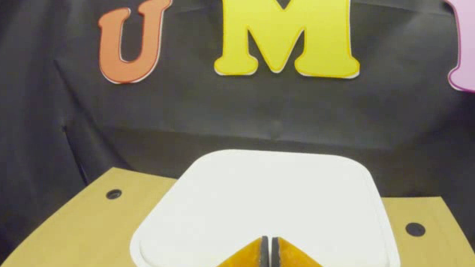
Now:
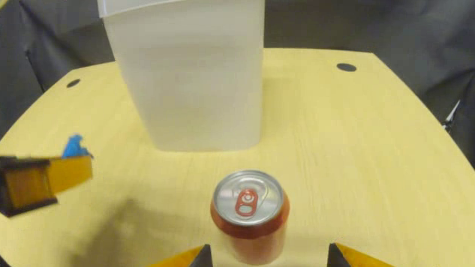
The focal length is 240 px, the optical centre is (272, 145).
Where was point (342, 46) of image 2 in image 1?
[412, 191]
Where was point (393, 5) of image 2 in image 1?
out of view
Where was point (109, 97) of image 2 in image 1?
hidden
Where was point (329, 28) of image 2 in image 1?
[405, 177]
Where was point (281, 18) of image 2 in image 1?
hidden
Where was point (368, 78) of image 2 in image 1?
[435, 246]
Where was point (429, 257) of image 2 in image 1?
out of view
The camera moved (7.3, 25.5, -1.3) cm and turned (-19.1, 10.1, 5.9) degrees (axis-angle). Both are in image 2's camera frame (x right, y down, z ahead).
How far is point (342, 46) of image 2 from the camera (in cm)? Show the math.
Same point in image 1: (412, 191)
Lens distortion: too large to triangulate
Depth: about 64.7 cm
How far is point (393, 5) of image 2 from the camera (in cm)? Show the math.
Same point in image 1: out of view, so can't triangulate
Depth: about 50.9 cm
